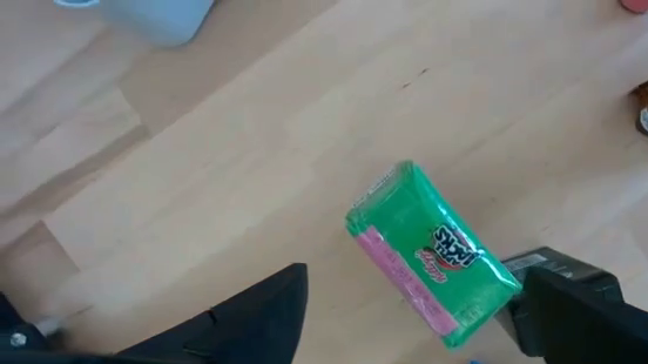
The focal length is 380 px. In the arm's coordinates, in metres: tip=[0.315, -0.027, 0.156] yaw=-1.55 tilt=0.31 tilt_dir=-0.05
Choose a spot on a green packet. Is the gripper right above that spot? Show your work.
Green packet: pixel (454, 282)
Where the gripper would land: (402, 260)
Gap right in the picture ~ 0.021 m
Gap up in the picture ~ -0.009 m
Picture right, in the arm's axes = (cos(yaw), sin(yaw)) = (cos(-1.55), sin(-1.55)) = (0.021, -1.000)
Picture up, in the arm's axes = (-sin(yaw), cos(yaw)) = (1.000, 0.021)
Move = gap right * picture right + gap up * picture up = 0.021 * (0.021, -1.000) + (-0.009) * (1.000, 0.021) = (-0.009, -0.021) m
New position = tip + move = (0.315, -0.027) + (-0.009, -0.021) = (0.306, -0.048) m
Length of the move = sqrt((-0.009)**2 + (-0.021)**2) = 0.023 m
Lined up (within 0.02 m)? 0.023 >= 0.02, so no
